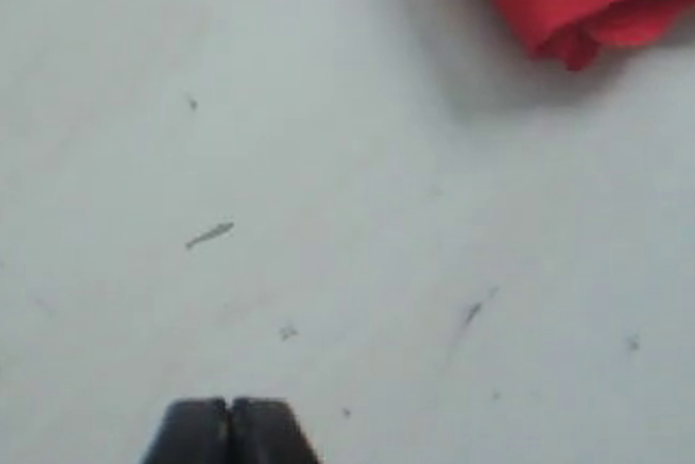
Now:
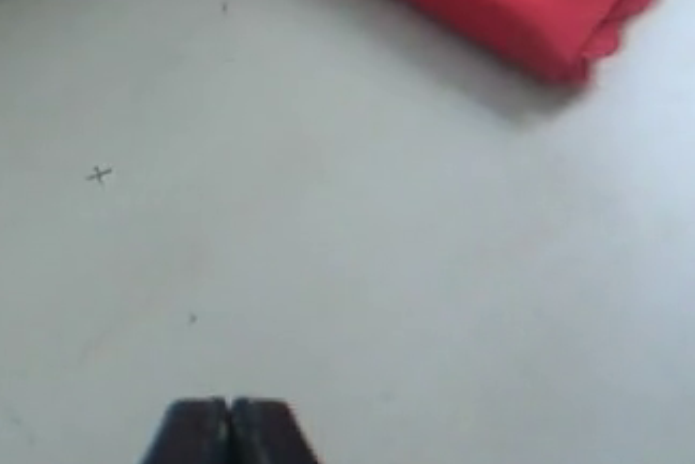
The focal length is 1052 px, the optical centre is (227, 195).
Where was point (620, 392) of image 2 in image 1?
out of view
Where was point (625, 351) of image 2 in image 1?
out of view
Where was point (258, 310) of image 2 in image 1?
[269, 92]
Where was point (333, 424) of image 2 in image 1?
[362, 232]
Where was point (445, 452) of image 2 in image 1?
[496, 262]
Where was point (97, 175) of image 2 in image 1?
out of view
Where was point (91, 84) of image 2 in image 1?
out of view
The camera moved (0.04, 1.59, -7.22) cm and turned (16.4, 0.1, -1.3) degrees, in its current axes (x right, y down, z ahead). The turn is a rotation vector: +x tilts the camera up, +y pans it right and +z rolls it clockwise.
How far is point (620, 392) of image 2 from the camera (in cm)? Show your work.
In image 1: out of view, so can't triangulate
Depth: about 35.2 cm
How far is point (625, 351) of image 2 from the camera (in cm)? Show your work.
In image 1: out of view, so can't triangulate
Depth: about 36.2 cm
